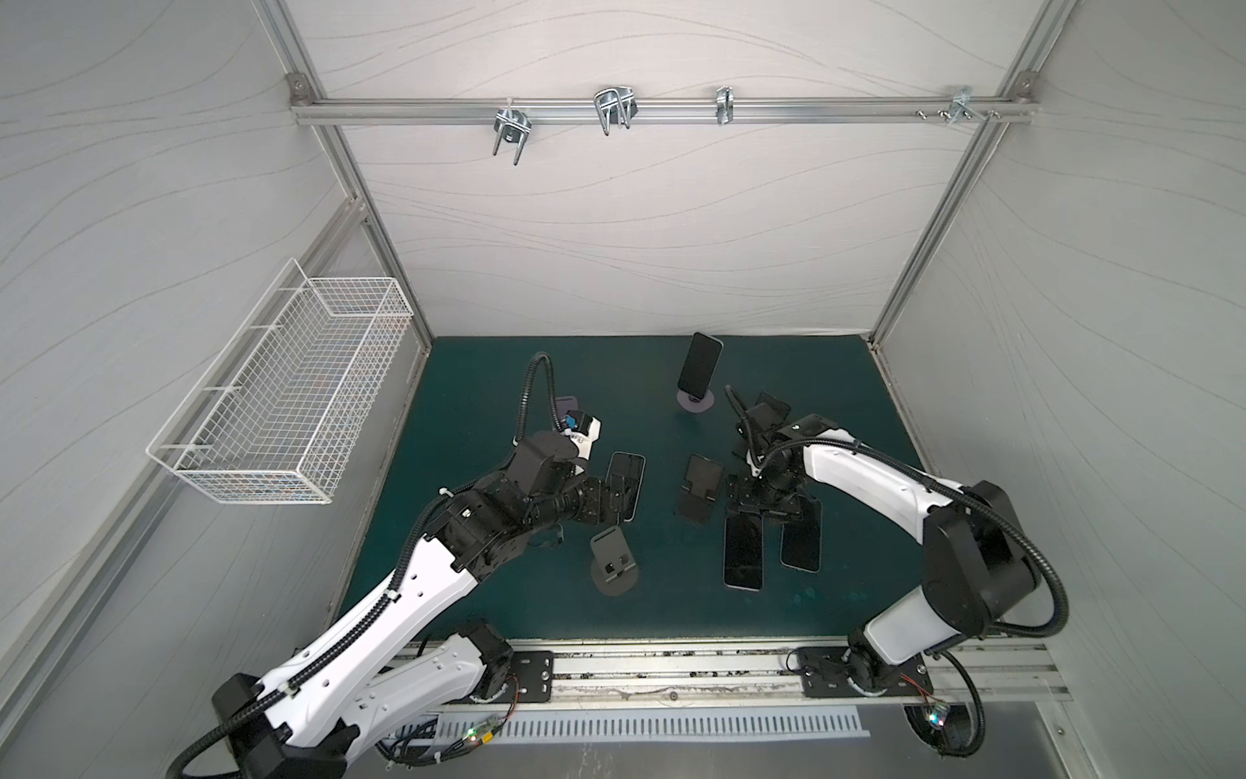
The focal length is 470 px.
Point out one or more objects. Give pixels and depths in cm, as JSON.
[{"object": "back centre phone", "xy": [702, 358], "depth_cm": 100.2}, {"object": "dark centre stand", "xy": [698, 493], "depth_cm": 91.5}]
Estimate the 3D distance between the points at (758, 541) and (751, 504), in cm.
15.8
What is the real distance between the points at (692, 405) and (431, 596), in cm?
75.6
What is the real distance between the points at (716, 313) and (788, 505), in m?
0.579
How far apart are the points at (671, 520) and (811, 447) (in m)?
0.399
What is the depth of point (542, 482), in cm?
51.4
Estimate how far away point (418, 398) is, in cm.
113.5
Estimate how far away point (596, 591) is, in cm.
84.0
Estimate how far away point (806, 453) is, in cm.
62.3
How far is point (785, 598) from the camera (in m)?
0.834
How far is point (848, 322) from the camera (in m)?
1.247
